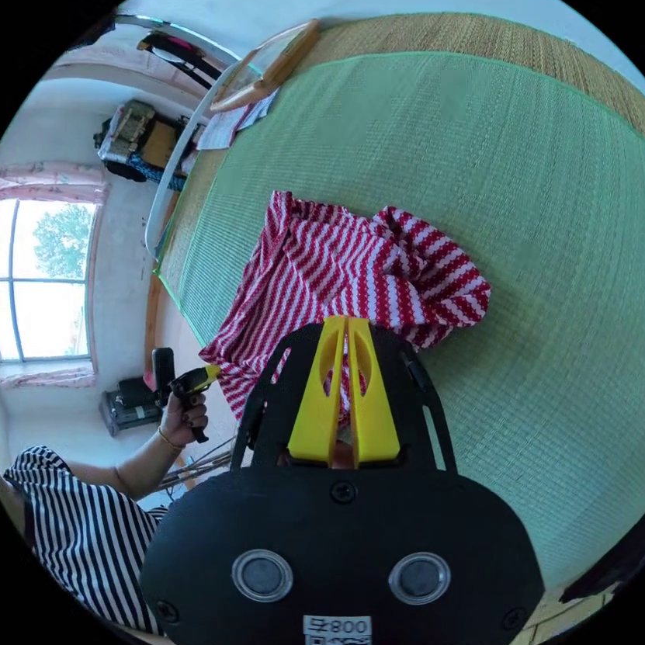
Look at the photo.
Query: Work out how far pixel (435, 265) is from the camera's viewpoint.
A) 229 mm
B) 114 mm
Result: A
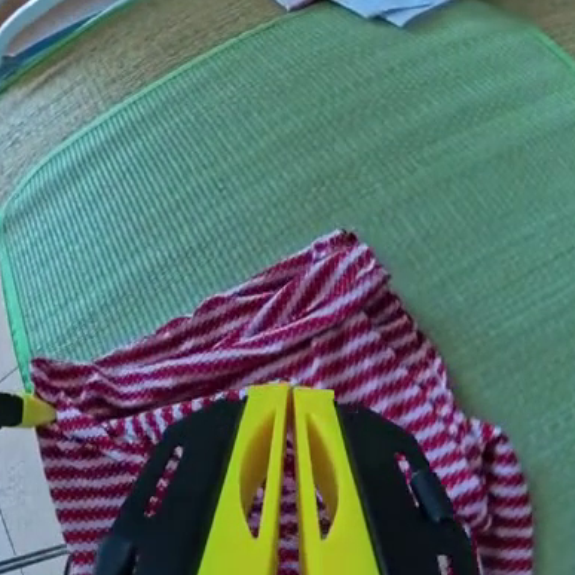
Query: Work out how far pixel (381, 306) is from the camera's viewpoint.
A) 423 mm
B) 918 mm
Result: A
